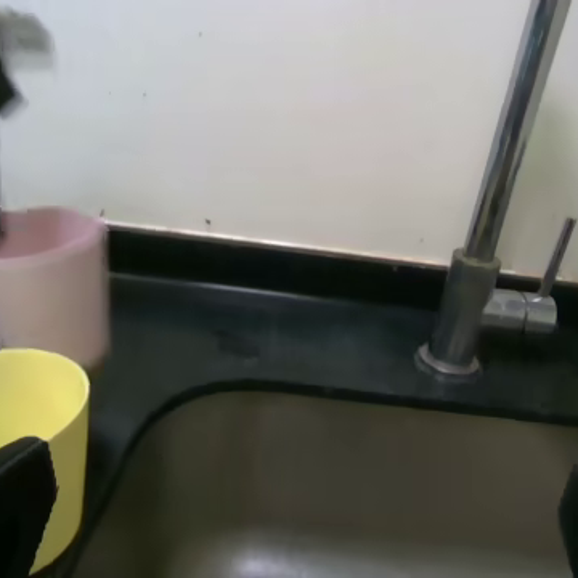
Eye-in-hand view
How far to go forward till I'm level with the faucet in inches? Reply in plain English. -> It's 10.9 in.
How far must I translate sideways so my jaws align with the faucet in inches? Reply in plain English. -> 4.8 in to the right, roughly.
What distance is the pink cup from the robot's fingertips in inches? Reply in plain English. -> Approximately 8.9 in.
